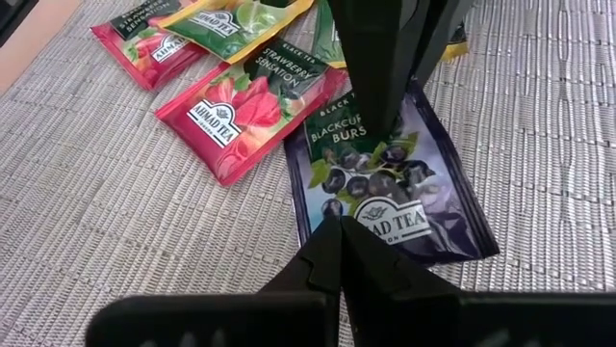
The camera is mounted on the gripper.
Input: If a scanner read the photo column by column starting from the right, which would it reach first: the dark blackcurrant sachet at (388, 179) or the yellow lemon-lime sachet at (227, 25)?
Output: the dark blackcurrant sachet
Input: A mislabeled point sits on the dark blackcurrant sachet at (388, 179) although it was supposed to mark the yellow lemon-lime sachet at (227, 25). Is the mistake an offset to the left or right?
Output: right
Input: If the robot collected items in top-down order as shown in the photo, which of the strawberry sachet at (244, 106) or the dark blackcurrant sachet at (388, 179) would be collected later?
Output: the dark blackcurrant sachet
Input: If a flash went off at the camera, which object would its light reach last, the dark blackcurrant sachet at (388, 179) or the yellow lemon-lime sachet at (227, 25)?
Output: the yellow lemon-lime sachet
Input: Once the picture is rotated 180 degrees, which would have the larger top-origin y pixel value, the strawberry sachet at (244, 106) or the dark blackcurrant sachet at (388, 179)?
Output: the strawberry sachet
